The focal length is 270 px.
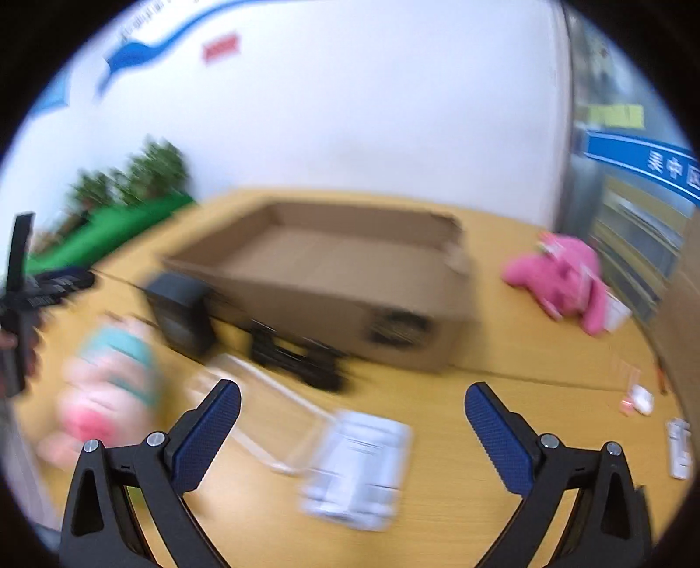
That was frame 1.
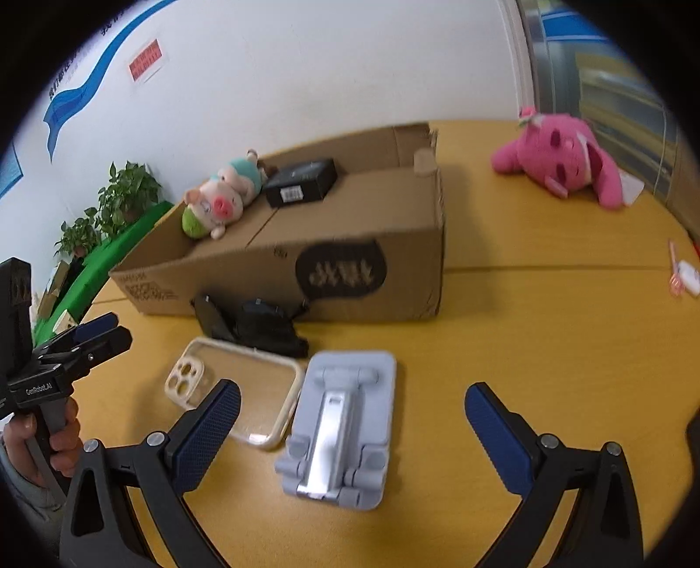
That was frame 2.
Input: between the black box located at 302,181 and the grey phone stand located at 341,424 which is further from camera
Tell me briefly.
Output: I think the black box.
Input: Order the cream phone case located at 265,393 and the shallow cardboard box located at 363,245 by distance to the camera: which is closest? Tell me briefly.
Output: The shallow cardboard box is nearer the lens.
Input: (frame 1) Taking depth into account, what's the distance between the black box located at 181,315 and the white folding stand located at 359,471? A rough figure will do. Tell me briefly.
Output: I'd say 24 cm.
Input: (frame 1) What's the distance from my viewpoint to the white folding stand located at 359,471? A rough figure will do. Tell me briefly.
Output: It's about 20 cm away.
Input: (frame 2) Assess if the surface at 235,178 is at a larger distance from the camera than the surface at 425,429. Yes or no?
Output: Yes
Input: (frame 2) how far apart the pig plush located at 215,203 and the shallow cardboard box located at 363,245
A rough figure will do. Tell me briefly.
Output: 34 cm or so.
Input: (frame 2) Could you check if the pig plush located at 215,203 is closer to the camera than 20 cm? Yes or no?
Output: No
